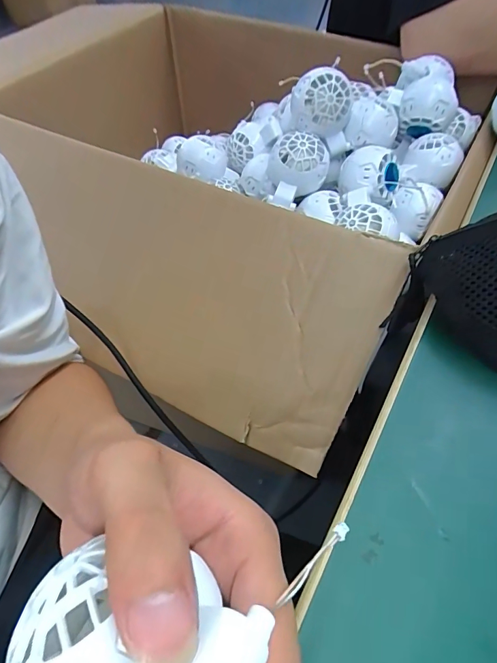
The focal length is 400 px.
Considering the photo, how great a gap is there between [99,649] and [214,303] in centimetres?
38.8

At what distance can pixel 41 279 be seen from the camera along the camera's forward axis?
266mm

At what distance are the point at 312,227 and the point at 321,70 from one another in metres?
0.18

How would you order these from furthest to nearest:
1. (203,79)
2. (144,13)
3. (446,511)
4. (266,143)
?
(203,79)
(144,13)
(266,143)
(446,511)

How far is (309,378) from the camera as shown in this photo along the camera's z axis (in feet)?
1.03

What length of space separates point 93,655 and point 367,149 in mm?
433

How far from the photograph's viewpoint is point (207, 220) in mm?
375

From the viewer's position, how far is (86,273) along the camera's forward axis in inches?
19.39

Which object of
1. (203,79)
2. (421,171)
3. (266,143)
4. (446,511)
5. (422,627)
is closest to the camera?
(422,627)

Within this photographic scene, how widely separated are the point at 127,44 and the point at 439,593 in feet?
2.80

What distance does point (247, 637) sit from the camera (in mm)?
101

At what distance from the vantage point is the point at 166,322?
1.681 feet

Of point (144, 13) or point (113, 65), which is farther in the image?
point (113, 65)

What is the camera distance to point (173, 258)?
441 mm

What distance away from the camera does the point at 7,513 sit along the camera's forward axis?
0.33 metres

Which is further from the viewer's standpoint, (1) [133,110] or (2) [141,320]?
(1) [133,110]

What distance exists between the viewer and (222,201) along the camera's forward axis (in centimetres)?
34.7

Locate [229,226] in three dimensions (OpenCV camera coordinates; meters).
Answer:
(-0.018, -0.098, 0.370)

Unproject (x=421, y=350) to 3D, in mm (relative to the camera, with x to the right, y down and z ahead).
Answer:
(110, 12, 252)

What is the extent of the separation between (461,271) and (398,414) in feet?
0.34

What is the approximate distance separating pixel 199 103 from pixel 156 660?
100.3cm

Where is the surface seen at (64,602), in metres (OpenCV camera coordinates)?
(-0.051, 0.075, 0.109)
